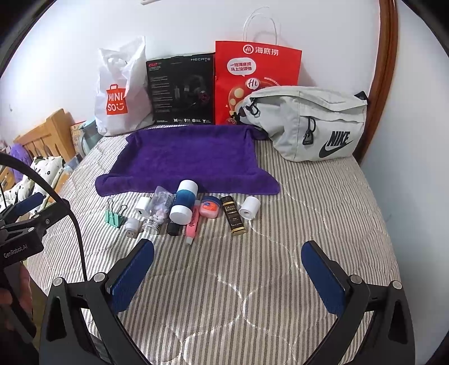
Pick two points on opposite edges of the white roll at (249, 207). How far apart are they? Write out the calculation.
Actual size ≈ 4.2 cm
Opposite edges: (244, 218), (255, 197)
Size in pixels = √((255 - 244)² + (218 - 197)²) = 24 px
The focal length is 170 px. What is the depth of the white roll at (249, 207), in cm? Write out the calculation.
Distance = focal length × actual size / size in pixels = 170 × 4.2 / 24 = 29.8 cm
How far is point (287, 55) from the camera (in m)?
0.327
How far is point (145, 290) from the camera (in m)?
0.209
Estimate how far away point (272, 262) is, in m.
0.249
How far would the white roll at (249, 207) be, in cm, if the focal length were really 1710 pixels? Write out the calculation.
Distance = focal length × actual size / size in pixels = 1710 × 4.2 / 24 = 299.2 cm
